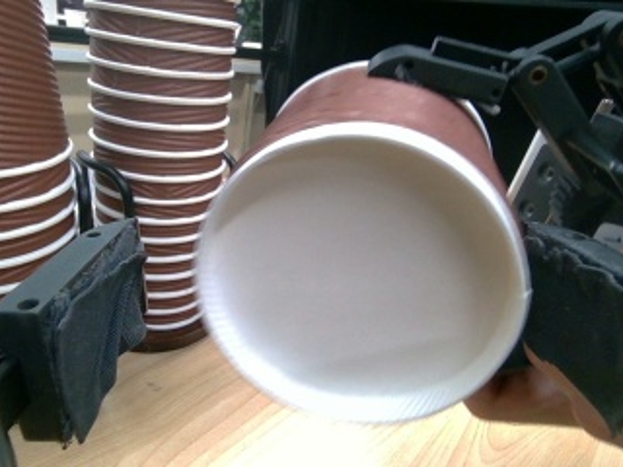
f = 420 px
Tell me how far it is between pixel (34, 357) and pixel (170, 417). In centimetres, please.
19.8 cm.
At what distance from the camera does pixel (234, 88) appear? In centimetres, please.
189.1 cm.
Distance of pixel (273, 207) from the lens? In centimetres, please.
7.1 cm.
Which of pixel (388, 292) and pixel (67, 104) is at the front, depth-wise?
Pixel (388, 292).
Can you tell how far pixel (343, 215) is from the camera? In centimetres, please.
7.0 cm.
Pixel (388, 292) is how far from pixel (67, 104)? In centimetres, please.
166.2 cm.
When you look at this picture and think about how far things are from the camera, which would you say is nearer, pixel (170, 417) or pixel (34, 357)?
Pixel (34, 357).
